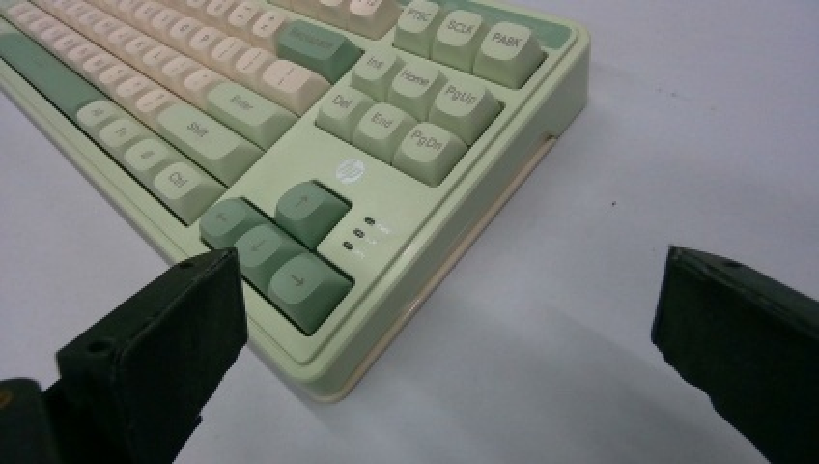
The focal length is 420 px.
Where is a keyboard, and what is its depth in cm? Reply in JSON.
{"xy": [319, 134], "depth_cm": 14.7}
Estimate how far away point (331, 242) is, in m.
0.122
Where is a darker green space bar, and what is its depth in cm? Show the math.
Location: (58, 82)
Edges: (35, 87), (57, 60)
Size in the image = √((57 − 35)² + (87 − 60)²) = 35 px
Real size ≈ 1.7 cm
Depth = focal length × real size ÷ size in the image = 420 × 1.7 ÷ 35 = 20.4 cm
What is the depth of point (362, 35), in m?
0.174
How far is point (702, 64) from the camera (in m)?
0.172
